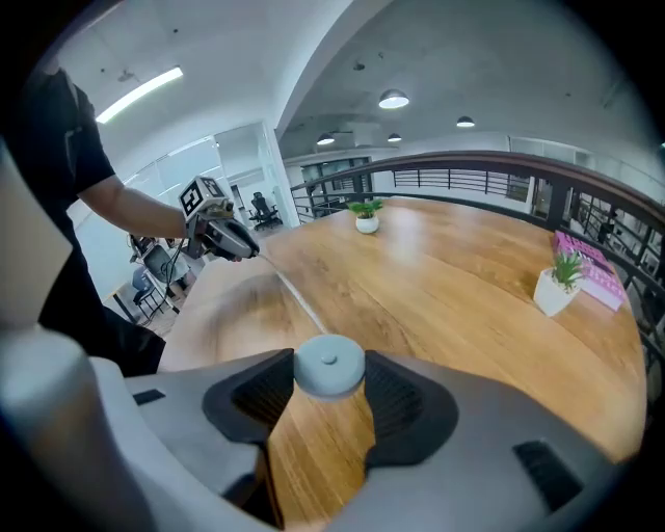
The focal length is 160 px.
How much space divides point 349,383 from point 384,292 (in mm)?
158

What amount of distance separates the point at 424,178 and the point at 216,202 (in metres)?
7.90

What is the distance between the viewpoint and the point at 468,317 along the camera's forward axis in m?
0.15

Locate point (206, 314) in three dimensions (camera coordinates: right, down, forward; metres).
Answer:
(-0.252, 0.084, 0.262)

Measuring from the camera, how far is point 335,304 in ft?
0.72

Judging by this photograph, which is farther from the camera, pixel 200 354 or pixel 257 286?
pixel 257 286

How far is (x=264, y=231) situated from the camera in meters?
4.66

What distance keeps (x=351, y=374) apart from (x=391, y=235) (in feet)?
1.19

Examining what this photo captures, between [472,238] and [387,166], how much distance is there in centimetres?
82.2

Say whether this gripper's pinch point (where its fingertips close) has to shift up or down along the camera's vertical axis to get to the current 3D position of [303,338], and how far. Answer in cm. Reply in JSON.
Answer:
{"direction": "down", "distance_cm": 2.7}

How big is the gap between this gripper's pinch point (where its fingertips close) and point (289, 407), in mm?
79

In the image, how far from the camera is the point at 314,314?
0.21 metres

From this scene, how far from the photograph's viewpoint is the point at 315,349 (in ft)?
0.33

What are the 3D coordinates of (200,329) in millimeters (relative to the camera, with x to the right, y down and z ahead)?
(-238, 104, 226)

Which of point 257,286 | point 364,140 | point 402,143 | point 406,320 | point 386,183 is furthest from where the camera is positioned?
point 386,183

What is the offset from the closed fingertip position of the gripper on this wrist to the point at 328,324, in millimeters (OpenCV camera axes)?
(3, 13, 87)

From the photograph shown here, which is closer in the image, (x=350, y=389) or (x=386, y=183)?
(x=350, y=389)

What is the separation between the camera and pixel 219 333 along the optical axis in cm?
21.3

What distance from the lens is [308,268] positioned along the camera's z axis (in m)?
0.32

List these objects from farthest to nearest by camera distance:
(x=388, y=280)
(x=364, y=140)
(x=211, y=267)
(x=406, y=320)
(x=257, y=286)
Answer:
(x=364, y=140), (x=211, y=267), (x=257, y=286), (x=388, y=280), (x=406, y=320)

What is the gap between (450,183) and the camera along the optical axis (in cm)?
473.8

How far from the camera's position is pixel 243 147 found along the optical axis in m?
3.60

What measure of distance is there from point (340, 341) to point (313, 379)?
1.22 inches

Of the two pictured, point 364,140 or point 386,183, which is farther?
point 386,183

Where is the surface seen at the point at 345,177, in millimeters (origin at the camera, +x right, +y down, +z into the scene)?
(128, -889, 1328)

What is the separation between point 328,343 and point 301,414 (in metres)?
0.08

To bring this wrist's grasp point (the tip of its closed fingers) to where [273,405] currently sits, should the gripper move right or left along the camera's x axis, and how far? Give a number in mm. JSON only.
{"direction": "left", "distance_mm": 26}
